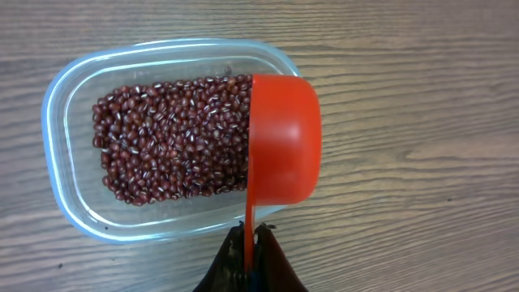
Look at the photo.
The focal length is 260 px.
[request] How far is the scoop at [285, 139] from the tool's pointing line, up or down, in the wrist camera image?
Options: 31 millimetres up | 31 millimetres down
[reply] 31 millimetres up
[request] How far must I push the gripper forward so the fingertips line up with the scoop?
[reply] 21 millimetres
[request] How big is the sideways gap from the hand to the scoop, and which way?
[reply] 11 millimetres to the right
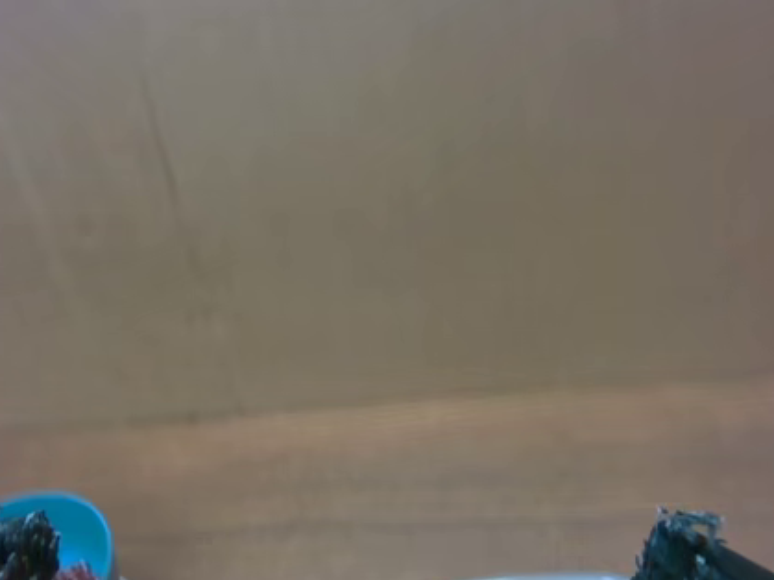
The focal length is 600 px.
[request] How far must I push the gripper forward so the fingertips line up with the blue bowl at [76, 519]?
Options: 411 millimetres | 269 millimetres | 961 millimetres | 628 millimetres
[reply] 269 millimetres
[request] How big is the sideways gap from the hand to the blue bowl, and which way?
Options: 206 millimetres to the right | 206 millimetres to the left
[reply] 206 millimetres to the left
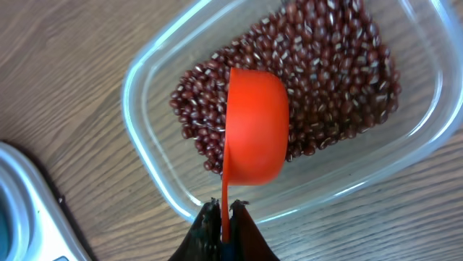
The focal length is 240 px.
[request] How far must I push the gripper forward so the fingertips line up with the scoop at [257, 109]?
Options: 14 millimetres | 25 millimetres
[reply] 25 millimetres
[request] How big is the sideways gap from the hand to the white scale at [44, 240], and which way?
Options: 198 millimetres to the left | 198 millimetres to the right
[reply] 198 millimetres to the left
